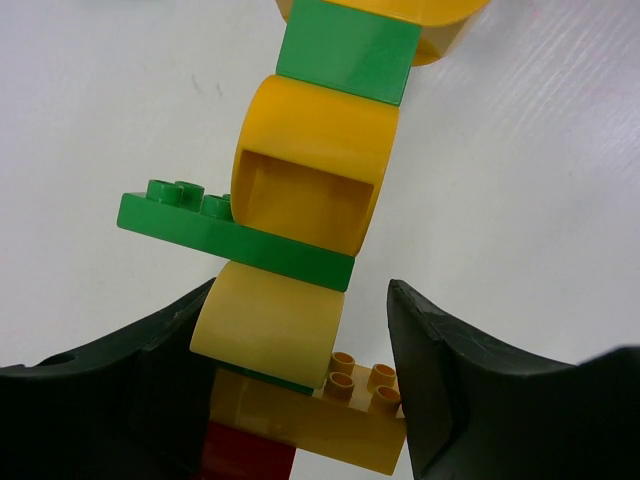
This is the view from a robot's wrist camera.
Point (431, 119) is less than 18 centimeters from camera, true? No
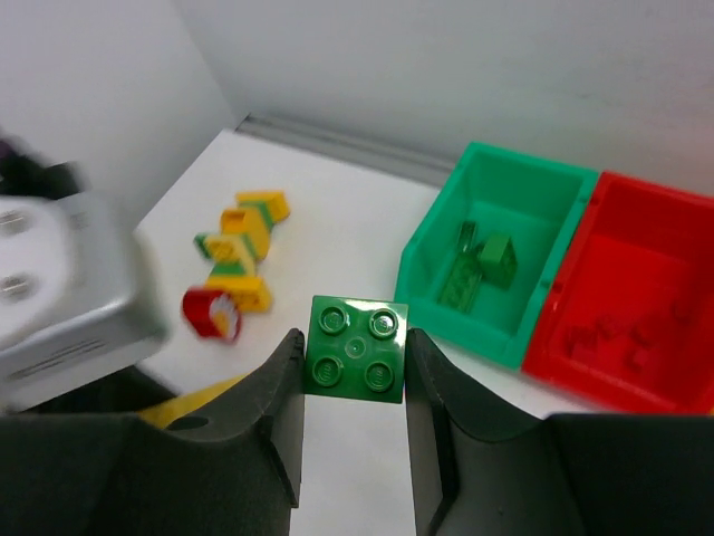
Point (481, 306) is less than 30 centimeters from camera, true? No
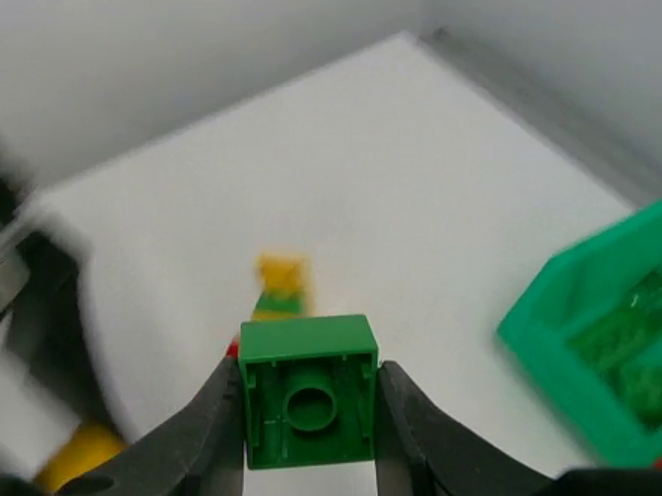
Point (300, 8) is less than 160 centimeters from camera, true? Yes
